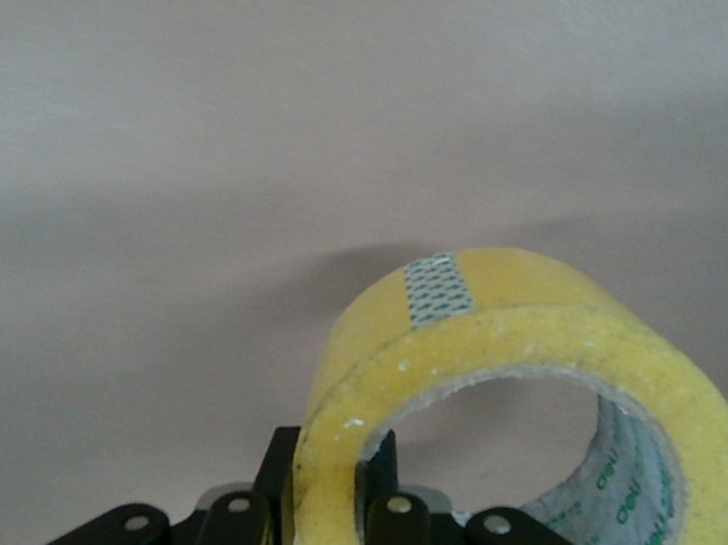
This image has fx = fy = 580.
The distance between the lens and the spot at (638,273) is 9.5 in.
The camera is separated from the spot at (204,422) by 10.3 in.
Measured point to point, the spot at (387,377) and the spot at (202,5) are 6.6 in apart.
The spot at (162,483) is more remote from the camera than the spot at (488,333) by 5.7 in.
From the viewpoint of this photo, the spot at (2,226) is 9.4 in away.
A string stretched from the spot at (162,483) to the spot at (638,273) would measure 9.2 in.
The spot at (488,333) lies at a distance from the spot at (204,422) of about 7.0 in.
